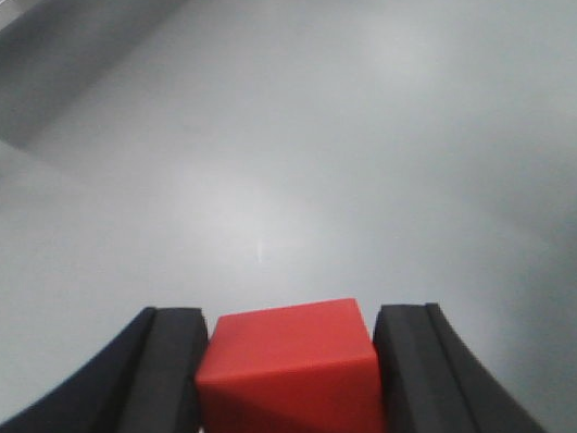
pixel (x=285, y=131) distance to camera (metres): 1.50
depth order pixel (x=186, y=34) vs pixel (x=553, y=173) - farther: pixel (x=186, y=34)
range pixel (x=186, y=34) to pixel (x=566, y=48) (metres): 1.20
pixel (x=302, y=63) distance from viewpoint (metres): 1.66
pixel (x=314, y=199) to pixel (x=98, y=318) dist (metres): 0.58
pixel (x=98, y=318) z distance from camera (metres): 1.19
